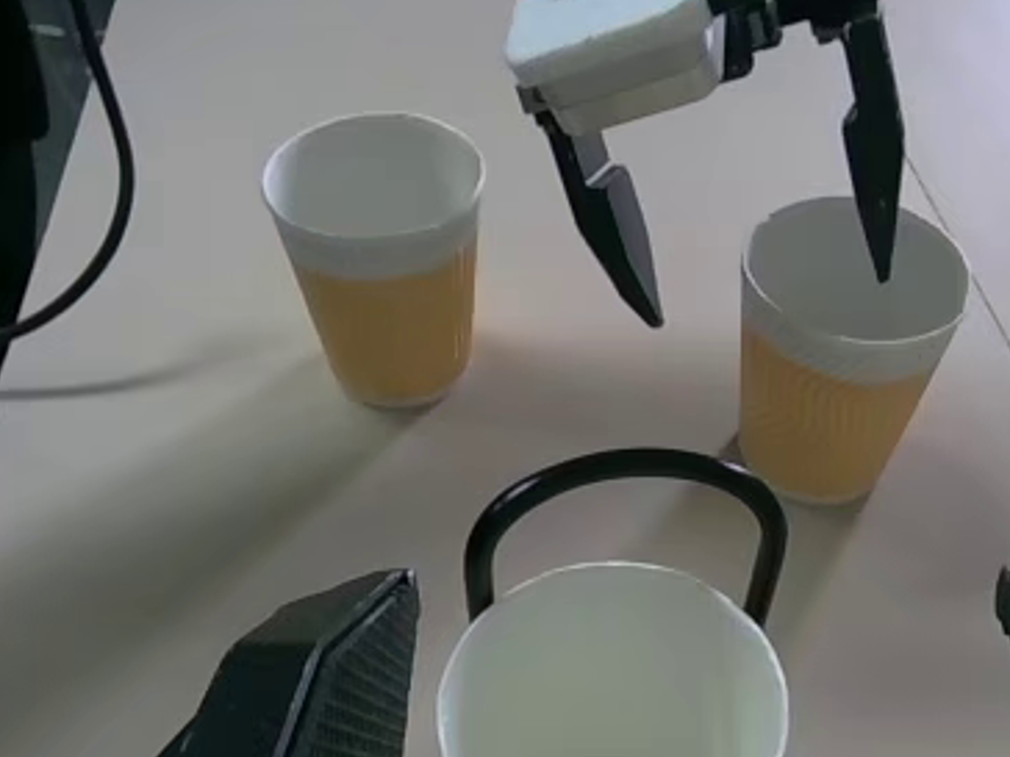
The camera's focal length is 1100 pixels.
For the top cup near (375,192), the width is 62 mm.
The real-world length of the top cup near (375,192) comes to approximately 102 mm.
